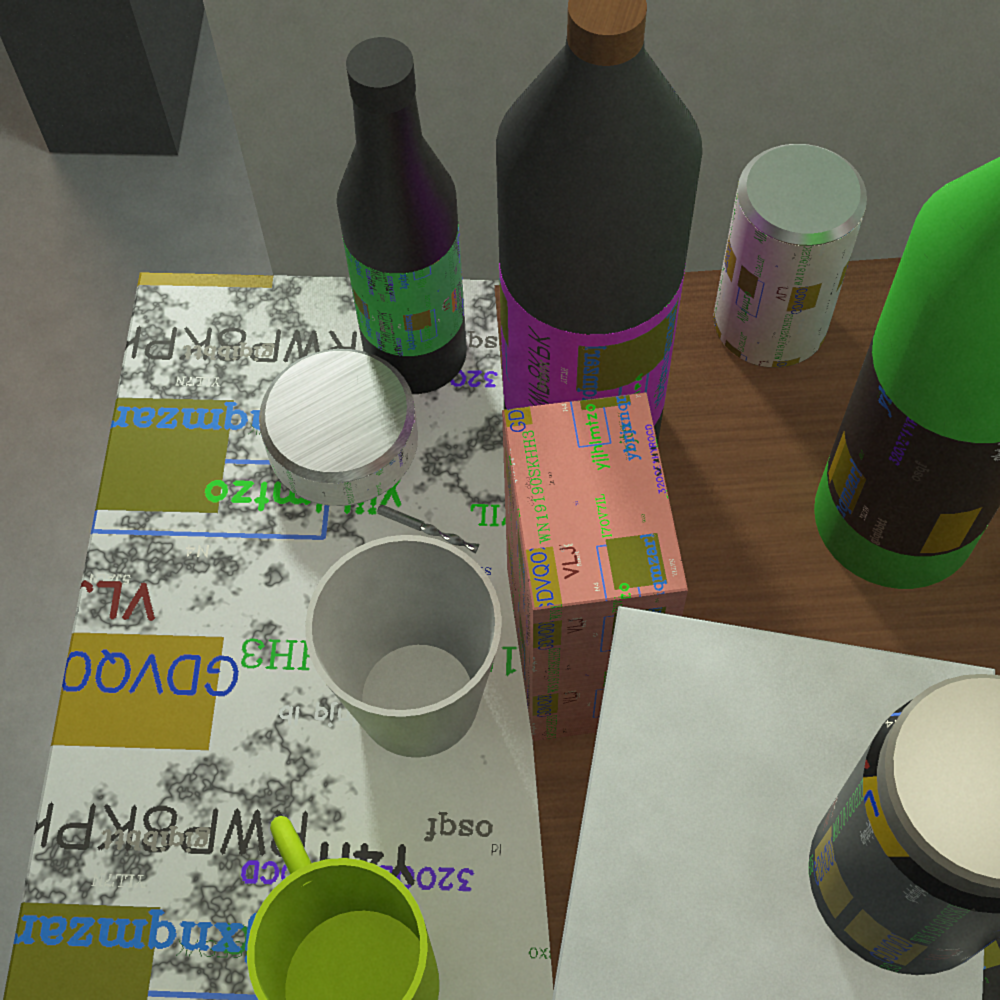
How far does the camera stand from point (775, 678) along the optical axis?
0.562 m

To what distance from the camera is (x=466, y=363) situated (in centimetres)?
85.7

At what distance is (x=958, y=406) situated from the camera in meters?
0.628

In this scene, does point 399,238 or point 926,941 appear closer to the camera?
point 926,941

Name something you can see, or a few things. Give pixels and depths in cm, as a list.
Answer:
- cup (406, 640): 76.7 cm

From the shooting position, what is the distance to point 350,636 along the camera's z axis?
2.389ft

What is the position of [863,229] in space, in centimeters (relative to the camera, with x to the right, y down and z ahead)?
(31.3, -23.3, 127.3)

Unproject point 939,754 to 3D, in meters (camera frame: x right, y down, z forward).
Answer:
(0.125, 0.072, 0.421)

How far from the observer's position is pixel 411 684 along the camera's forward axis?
29.98 inches

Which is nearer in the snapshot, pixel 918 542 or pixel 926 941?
pixel 926 941

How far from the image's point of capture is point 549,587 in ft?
1.989

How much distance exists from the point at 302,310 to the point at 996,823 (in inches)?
22.35

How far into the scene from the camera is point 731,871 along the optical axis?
0.528 metres

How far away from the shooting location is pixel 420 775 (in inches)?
29.25

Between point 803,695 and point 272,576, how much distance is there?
1.105ft

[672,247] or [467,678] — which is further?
[467,678]

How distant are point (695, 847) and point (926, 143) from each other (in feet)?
2.648

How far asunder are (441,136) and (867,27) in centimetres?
33.9
